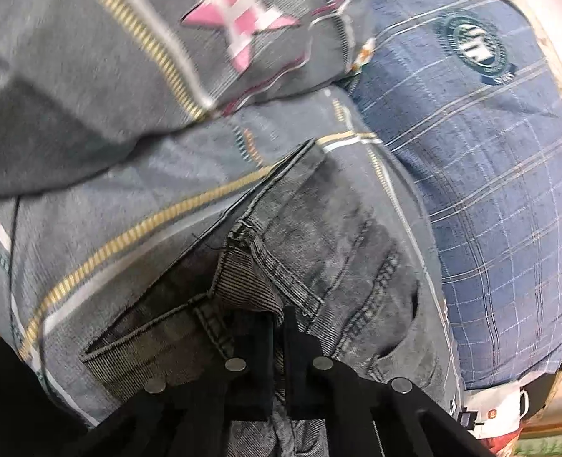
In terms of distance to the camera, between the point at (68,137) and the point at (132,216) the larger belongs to the point at (132,216).
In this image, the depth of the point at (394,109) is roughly 363 millimeters.
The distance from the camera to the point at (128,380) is 88 millimeters.
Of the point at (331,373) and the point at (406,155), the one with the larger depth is the point at (406,155).
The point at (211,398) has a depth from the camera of 57 millimeters.
